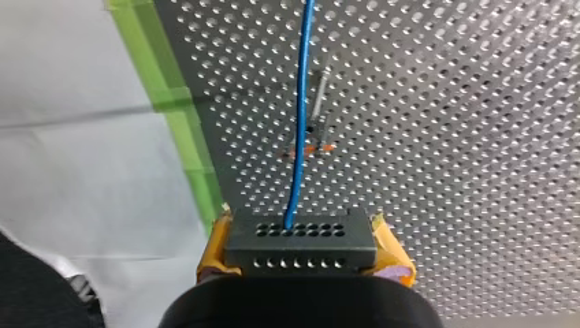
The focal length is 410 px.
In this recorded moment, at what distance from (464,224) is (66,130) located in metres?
0.516

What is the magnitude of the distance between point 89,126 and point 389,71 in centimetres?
36.9

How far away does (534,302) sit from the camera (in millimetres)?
566

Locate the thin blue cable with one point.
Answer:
(301,103)

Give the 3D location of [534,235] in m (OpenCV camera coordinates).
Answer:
(0.296, 0.074, 0.506)

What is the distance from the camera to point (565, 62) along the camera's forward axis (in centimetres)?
39.6

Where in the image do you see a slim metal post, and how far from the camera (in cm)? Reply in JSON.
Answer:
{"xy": [322, 88], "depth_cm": 42.5}

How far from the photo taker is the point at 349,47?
417 mm

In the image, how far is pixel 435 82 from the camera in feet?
1.400

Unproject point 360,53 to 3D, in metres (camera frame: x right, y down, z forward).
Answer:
(0.070, -0.124, 0.421)

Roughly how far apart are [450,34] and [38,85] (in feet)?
1.539

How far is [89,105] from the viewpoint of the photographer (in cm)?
50.3

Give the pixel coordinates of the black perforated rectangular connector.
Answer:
[301, 237]

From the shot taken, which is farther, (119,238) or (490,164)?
(119,238)

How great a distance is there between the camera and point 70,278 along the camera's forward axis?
71.8cm

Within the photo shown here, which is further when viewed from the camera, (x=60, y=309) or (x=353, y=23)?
(x=60, y=309)

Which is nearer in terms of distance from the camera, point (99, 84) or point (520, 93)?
point (520, 93)

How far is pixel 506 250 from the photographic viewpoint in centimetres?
52.5

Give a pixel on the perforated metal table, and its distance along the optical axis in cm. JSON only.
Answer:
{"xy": [445, 137], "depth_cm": 45.4}

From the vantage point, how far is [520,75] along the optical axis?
408 millimetres

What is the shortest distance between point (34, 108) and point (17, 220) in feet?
0.739
